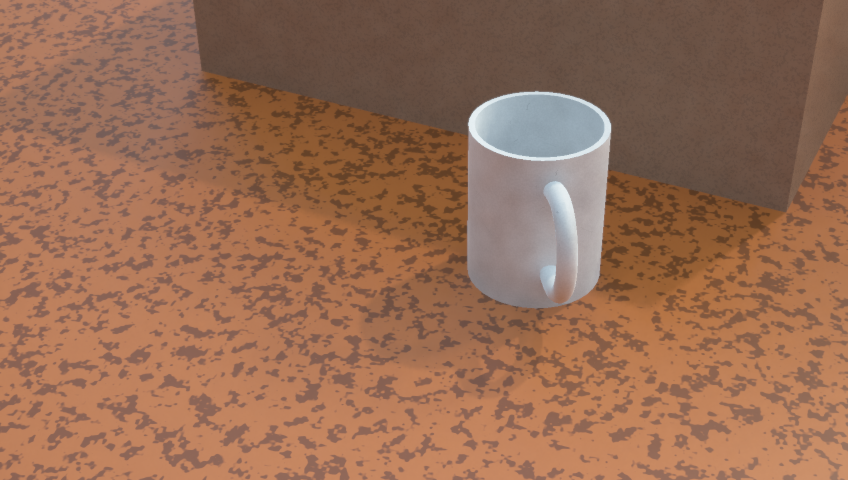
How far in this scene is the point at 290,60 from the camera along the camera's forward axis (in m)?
0.814

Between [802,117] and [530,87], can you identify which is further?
[530,87]

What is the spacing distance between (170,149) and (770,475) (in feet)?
1.358

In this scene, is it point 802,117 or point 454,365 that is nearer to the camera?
point 454,365

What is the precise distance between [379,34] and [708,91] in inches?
8.14

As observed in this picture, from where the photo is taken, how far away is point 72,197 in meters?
0.724

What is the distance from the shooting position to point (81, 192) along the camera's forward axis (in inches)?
28.66

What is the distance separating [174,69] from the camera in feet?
2.818

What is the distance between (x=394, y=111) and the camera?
79.5cm

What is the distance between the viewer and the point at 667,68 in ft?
2.261

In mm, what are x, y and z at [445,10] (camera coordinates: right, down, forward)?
(13, -135, 738)

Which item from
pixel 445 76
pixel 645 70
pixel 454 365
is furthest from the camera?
pixel 445 76

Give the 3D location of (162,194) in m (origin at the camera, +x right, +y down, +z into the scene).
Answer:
(-0.151, -0.026, 0.725)

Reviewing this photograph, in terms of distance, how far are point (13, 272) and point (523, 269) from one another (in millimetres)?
270

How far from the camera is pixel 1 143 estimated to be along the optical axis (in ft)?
2.549

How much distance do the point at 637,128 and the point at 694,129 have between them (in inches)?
1.33

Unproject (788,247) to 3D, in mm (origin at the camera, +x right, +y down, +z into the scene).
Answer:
(195, 4, 672)

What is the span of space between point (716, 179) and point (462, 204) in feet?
0.475

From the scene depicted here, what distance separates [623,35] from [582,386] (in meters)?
0.215

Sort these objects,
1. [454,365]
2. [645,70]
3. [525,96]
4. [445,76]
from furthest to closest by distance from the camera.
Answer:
[445,76] > [645,70] > [525,96] > [454,365]

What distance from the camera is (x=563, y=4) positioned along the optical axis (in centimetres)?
69.9

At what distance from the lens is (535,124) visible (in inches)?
25.46
